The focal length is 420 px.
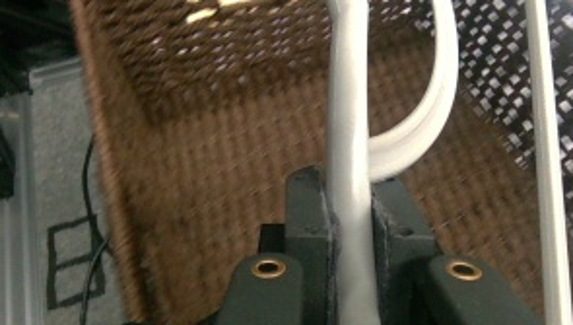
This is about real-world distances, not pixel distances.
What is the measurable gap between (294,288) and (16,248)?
1.130 metres

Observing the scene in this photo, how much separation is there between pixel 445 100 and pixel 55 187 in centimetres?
112.9

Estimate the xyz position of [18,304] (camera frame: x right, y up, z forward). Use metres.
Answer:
(-0.581, -0.308, 0.923)

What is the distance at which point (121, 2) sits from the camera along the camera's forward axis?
27.4cm

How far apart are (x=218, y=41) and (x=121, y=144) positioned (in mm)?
139

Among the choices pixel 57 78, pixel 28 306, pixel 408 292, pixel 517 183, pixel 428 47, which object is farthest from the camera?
pixel 57 78

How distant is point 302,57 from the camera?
0.372 metres

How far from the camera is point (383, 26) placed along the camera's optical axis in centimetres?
38.1

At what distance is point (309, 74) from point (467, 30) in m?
0.129

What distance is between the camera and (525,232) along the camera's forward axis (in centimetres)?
28.3

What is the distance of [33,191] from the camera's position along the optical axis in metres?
1.069

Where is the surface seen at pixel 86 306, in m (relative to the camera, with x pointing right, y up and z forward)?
(-0.428, -0.309, 0.908)

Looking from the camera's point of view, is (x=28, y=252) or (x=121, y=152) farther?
(x=28, y=252)

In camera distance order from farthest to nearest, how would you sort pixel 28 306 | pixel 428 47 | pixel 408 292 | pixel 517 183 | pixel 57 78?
pixel 57 78
pixel 28 306
pixel 428 47
pixel 517 183
pixel 408 292

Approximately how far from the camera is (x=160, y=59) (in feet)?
1.060

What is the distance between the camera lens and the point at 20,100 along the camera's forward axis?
122.5 centimetres

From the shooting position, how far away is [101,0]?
0.269m

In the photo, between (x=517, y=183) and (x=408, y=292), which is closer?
(x=408, y=292)

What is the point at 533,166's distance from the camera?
30.3 centimetres

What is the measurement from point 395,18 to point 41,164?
1041 mm

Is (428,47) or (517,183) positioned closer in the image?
(517,183)

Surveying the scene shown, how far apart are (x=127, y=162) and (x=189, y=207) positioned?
3.73 inches

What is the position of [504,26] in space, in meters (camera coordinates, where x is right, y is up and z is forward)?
(0.150, 0.094, 0.286)
